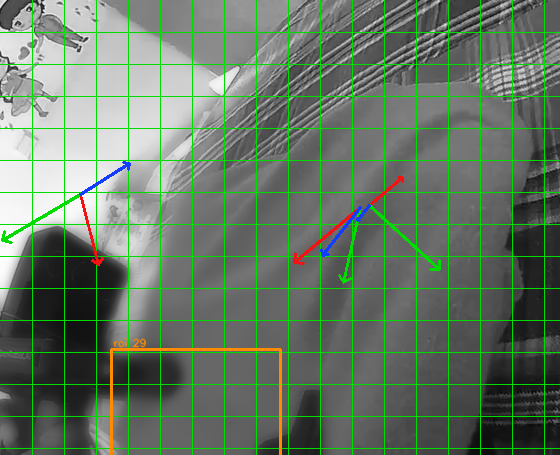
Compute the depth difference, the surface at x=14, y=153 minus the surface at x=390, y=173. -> The surface at x=14, y=153 is farther by 1339 millimetres.
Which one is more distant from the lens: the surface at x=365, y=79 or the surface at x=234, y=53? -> The surface at x=234, y=53, by depth.
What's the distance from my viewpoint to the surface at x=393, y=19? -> Estimated at 296 millimetres.
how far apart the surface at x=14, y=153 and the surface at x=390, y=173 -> Best guess: 1755 millimetres.
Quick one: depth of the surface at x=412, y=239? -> About 112 millimetres.
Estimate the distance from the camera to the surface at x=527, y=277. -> The depth is 112 millimetres.
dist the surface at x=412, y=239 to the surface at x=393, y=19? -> Around 249 millimetres.
